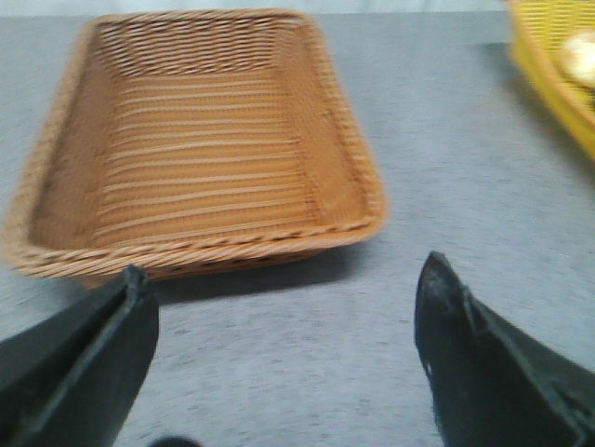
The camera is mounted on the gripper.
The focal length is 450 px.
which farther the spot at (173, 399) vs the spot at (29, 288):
the spot at (29, 288)
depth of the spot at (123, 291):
9cm
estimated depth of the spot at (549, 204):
41cm
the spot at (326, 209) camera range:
36cm
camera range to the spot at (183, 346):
30cm
